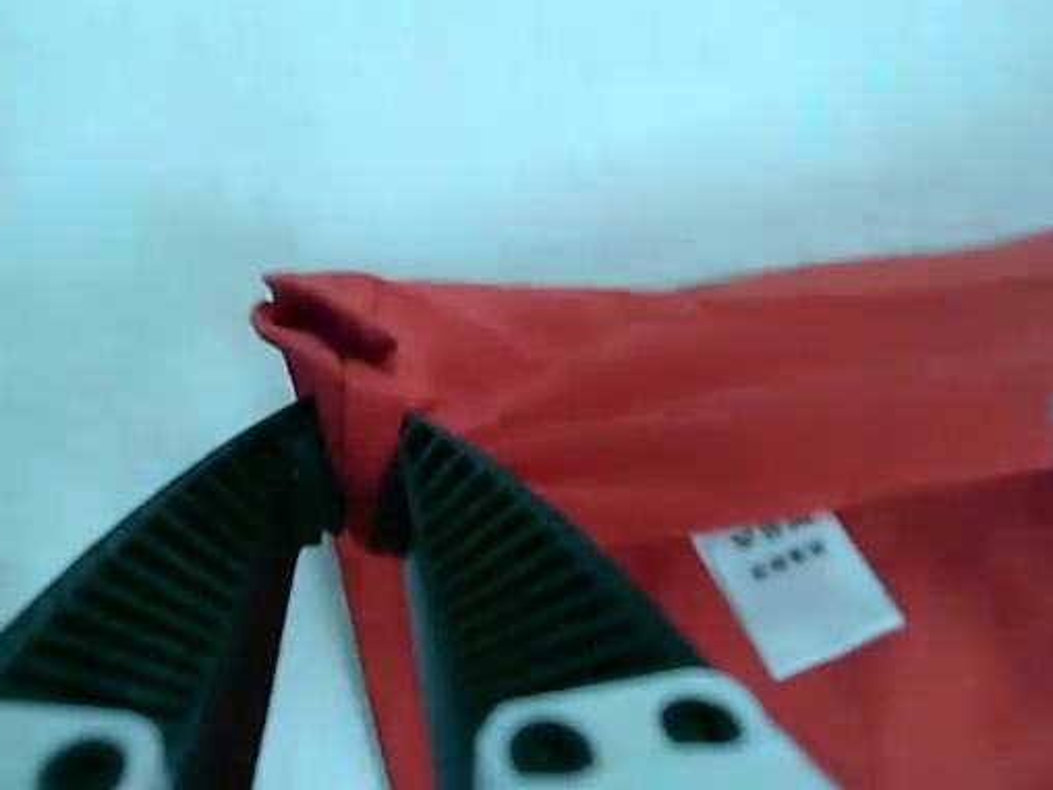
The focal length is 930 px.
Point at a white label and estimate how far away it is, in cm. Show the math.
Location: (792, 583)
Opposite edges: (765, 526), (842, 654)
Size in the image = sqrt((842 - 765)^2 + (654 - 526)^2) = 149 px
True size ≈ 2.9 cm
Distance = focal length * true size / size in the image = 930 * 2.9 / 149 = 18.1 cm
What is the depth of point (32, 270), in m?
0.235
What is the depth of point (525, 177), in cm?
21.5
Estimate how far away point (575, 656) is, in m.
0.084
